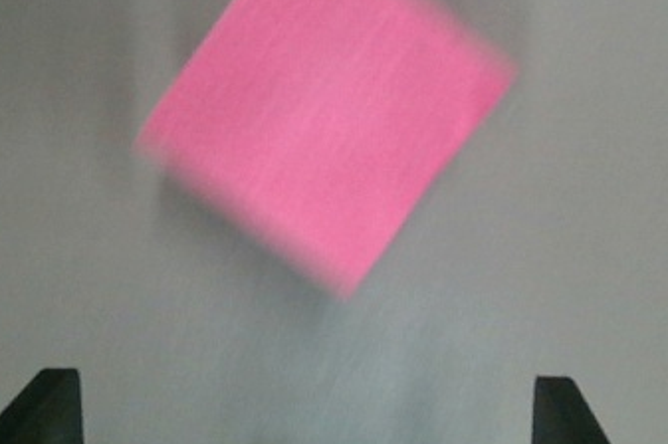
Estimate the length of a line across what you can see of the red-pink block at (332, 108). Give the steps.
True size ≈ 5.9 cm
Edge pixels: (216, 20), (431, 184)
Size in the image = √((431 − 216)² + (184 − 20)²) = 270 px
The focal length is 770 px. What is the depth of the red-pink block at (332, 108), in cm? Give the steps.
Depth = focal length × true size / size in the image = 770 × 5.9 / 270 = 16.8 cm
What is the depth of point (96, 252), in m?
0.23
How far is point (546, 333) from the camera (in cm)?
23.9
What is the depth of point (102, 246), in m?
0.23
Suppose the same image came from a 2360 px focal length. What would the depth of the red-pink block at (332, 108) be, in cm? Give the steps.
Depth = focal length × true size / size in the image = 2360 × 5.9 / 270 = 51.6 cm
